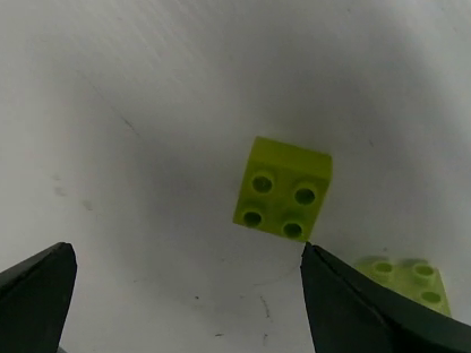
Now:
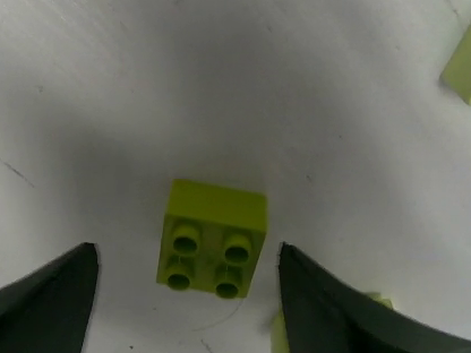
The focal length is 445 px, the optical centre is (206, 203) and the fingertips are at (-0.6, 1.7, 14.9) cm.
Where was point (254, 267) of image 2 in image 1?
[318, 209]
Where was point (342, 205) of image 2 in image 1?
[399, 170]
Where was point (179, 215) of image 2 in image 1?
[259, 162]
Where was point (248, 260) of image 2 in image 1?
[314, 202]
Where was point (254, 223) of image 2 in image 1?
[321, 173]
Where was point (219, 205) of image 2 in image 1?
[292, 157]
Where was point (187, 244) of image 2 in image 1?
[263, 184]
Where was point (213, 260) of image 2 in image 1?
[283, 203]
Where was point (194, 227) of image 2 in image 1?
[270, 173]
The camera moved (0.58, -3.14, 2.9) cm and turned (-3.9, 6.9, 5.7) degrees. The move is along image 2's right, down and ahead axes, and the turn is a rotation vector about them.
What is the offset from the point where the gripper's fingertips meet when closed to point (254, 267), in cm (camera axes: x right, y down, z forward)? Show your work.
Match in image 1: (318, 209)
Lens distortion: small
Corrected for the turn = (318, 209) rotated by (3.9, -6.9, -5.7) degrees = (261, 171)
Shift in y = 171 - 267 = -96 px
Pixels from centre = 171 - 203 = -32 px
Depth = (focal length · move down - pixels from centre · move ahead) / shift = (445 · (-3.14) - (-32) · 2.9) / (-96) = (-1397.3 - (-92.8)) / (-96) = -1304.5 / (-96) = 13.6 cm
Right of the camera = (x - centre x) · depth / focal length = (254 - 206) · 13.6 / 445 = 1.5 cm
Down from the camera = (y - centre y) · depth / focal length = (267 - 203) · 13.6 / 445 = 2.0 cm
From the fingertips = (right, down, depth) - fingertips = (1.5, 2.0, 13.6) - (-0.6, 1.7, 14.9) = (2.1, 0.3, -1.3) cm
Between the fingers? maybe
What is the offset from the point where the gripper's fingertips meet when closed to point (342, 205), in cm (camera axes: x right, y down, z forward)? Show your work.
Match in image 1: (399, 170)
Lens distortion: small
Corrected for the turn = (399, 170) rotated by (3.9, -6.9, -5.7) degrees = (334, 126)
Shift in y = 126 - 205 = -79 px
Pixels from centre = 126 - 203 = -77 px
Depth = (focal length · move down - pixels from centre · move ahead) / shift = (445 · (-3.14) - (-77) · 2.9) / (-79) = (-1397.3 - (-223.3)) / (-79) = -1174 / (-79) = 14.9 cm
Right of the camera = (x - centre x) · depth / focal length = (342 - 206) · 14.9 / 445 = 4.6 cm
Down from the camera = (y - centre y) · depth / focal length = (205 - 203) · 14.9 / 445 = 0.1 cm
From the fingertips = (right, down, depth) - fingertips = (4.6, 0.1, 14.9) - (-0.6, 1.7, 14.9) = (5.2, -1.6, 0.0) cm
Between the fingers? no
